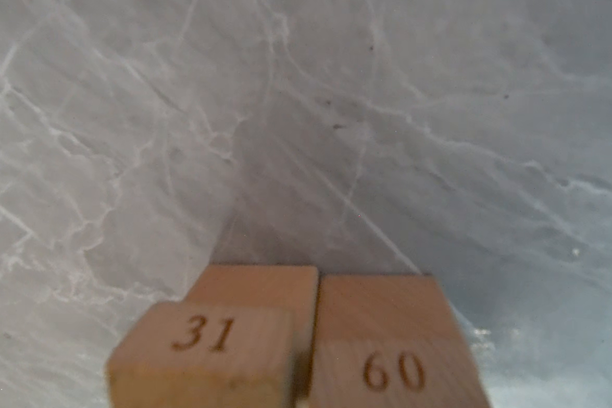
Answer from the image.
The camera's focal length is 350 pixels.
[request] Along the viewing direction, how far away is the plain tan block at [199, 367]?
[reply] 4.7 centimetres
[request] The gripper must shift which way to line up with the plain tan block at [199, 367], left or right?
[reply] left
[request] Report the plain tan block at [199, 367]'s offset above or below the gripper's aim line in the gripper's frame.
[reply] up by 4.6 centimetres
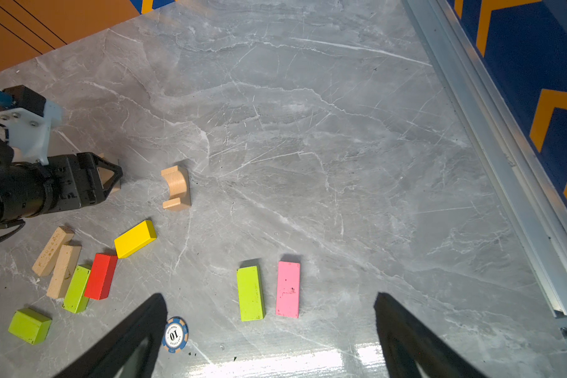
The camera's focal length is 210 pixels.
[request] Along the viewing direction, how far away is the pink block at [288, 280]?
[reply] 27.1 centimetres
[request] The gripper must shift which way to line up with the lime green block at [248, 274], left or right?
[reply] left
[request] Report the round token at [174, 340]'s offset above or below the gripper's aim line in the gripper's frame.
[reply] down by 22.6 centimetres
